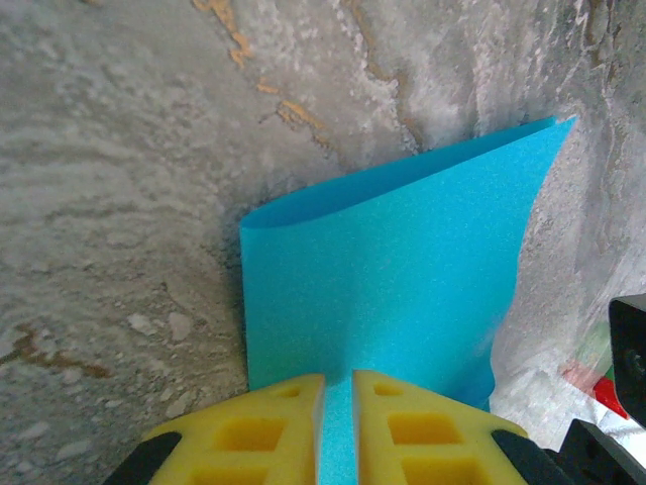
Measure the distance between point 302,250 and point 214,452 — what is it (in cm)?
3.4

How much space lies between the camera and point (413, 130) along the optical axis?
0.08 metres

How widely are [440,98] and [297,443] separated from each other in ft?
0.22

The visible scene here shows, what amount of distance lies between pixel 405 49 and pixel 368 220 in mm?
31

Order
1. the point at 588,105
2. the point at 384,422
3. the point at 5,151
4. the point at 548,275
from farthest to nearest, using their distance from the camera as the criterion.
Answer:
1. the point at 548,275
2. the point at 588,105
3. the point at 384,422
4. the point at 5,151

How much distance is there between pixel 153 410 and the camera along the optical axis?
0.07 metres

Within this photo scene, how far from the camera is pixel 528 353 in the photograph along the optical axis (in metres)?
0.19

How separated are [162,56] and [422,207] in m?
0.06

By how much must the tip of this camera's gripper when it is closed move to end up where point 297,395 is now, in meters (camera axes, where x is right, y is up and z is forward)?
(-0.007, 0.005, -0.016)

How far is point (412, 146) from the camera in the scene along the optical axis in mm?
78

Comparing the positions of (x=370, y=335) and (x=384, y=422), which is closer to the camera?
(x=384, y=422)

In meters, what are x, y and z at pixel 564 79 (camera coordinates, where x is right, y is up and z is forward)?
(0.062, 0.043, 0.103)

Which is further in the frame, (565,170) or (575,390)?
(575,390)

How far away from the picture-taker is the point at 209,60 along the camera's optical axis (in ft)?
0.16

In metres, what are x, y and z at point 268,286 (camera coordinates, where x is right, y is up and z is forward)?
(-0.010, -0.008, 0.069)

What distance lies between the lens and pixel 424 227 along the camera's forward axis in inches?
3.52

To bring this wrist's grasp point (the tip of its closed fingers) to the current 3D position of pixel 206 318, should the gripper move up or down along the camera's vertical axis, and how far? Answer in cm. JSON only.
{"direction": "up", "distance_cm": 2.3}

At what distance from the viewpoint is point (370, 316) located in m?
0.09

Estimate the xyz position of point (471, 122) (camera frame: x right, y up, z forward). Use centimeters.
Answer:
(3.1, 2.6, 8.6)

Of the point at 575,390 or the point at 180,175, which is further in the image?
the point at 575,390

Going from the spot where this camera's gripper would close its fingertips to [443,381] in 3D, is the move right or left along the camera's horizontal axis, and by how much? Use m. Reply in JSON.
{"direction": "right", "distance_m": 0.038}

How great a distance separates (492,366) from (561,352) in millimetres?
99

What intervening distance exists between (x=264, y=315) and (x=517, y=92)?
0.08 meters

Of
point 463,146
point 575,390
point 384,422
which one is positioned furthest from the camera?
point 575,390

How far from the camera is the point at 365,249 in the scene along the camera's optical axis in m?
0.08

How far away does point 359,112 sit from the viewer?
0.07m

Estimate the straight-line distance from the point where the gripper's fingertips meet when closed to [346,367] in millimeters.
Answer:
6
